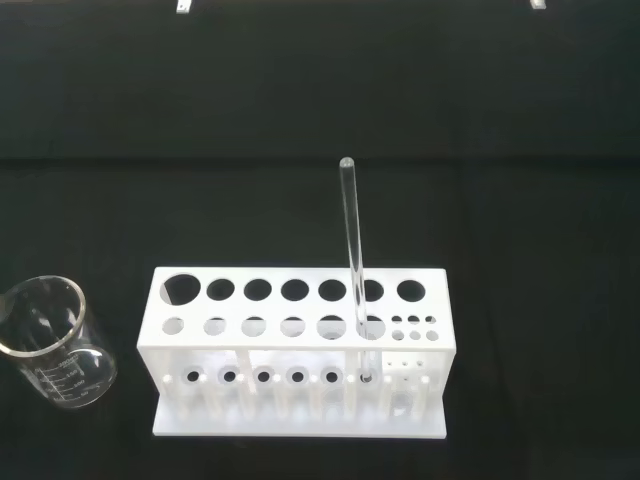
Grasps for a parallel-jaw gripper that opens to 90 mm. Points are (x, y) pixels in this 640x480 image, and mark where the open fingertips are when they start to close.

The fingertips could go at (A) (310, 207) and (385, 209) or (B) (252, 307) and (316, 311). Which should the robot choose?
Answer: A

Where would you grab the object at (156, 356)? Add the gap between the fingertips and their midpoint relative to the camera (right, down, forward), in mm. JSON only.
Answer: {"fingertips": [[325, 215], [326, 185]], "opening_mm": 22, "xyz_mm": [1, -23, 344]}

